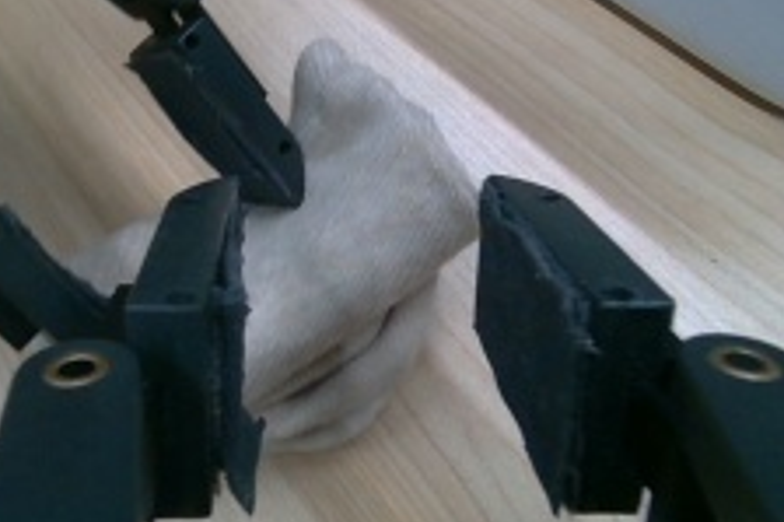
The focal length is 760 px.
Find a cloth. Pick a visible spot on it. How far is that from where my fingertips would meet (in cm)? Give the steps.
Where the fingertips would meet: at (356, 230), depth ≈ 11.2 cm
Cloth: at (344, 253), depth ≈ 13.1 cm
Ahead = object depth - fingertip depth = 13.1 - 11.2 = 1.9 cm
Right of the fingertips ≈ 0.0 cm
Down from the fingertips ≈ 0.5 cm
Total distance = √(ahead² + right² + down²) = √(1.9² + 0.0² + 0.5²) = 2.0 cm
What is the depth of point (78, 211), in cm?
18.8
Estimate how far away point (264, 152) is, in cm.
14.1
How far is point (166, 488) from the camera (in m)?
0.071
